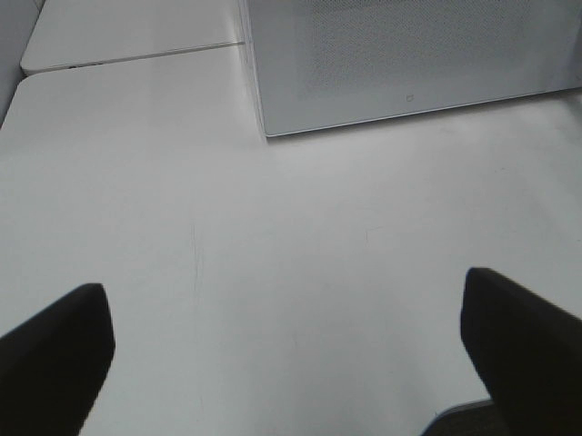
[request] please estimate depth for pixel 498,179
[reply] 48.6 cm
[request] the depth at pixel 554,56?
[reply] 51.9 cm
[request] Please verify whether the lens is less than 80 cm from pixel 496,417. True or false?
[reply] true
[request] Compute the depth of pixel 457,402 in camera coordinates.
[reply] 34.5 cm
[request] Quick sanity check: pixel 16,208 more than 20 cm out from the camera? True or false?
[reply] true
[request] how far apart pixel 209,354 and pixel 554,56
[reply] 49.4 cm
